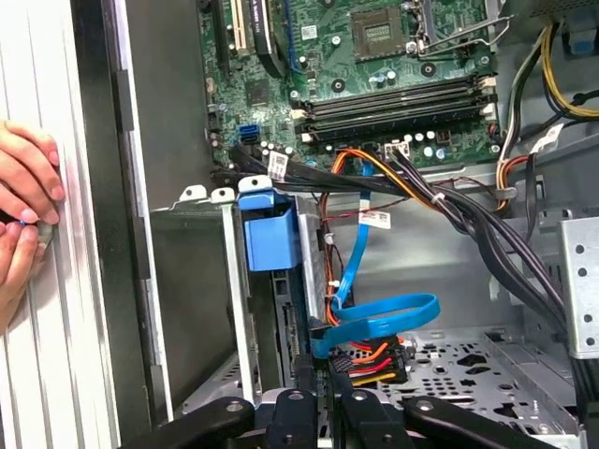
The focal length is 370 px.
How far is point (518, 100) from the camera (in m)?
0.293
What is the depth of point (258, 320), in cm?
19.6
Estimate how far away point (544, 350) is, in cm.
27.1
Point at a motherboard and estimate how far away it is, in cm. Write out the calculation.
Pixel: (313, 79)
Endpoints: (206, 84), (494, 84)
Size in pixels = 494 - 206 = 288 px
Real size ~ 24.2 cm
Depth = focal length * real size / size in pixels = 370 * 24.2 / 288 = 31.1 cm
